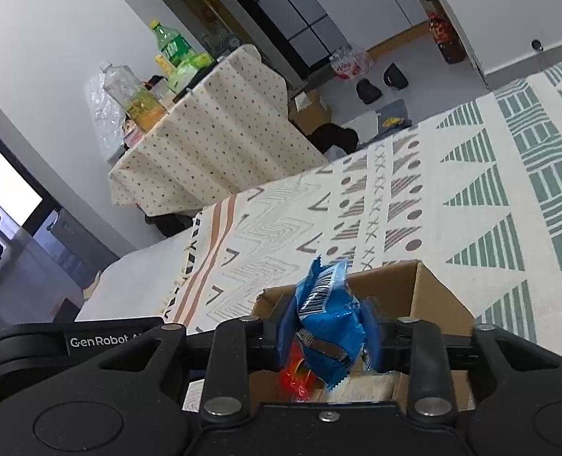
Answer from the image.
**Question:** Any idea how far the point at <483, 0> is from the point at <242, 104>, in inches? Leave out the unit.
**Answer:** 38.5

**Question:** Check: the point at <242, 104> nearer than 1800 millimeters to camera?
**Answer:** yes

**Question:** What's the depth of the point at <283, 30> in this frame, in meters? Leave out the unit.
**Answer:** 2.889

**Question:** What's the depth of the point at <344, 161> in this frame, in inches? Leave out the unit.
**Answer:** 22.6

